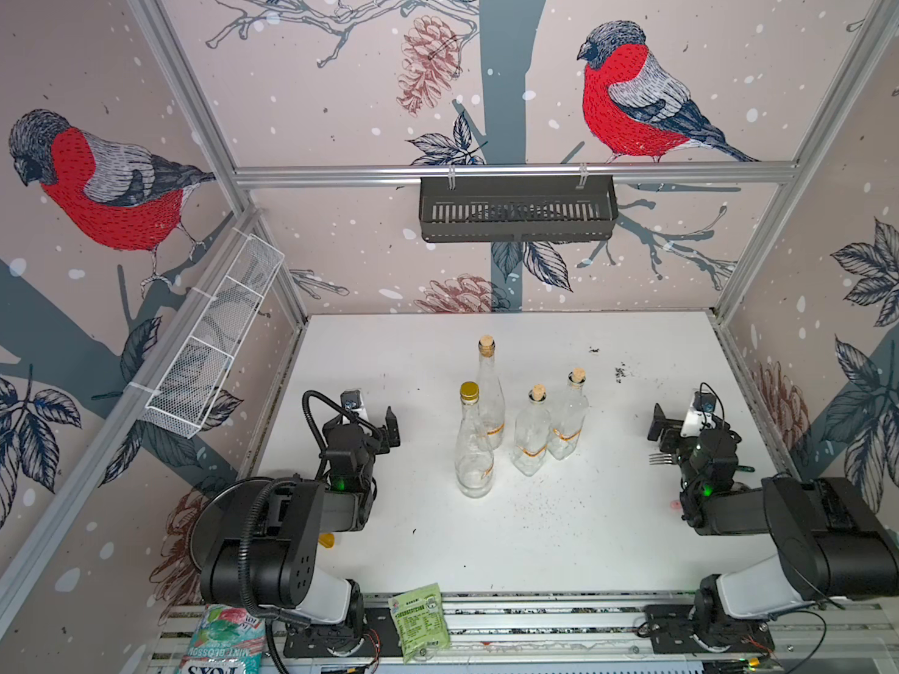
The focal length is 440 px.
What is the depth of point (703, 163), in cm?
95.5
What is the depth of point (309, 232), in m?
1.08
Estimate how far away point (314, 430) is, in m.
0.69
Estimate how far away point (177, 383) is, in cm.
80.3
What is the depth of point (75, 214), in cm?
61.9
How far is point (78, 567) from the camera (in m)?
0.61
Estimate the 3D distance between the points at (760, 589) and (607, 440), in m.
0.44
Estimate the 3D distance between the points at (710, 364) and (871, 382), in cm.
38.3
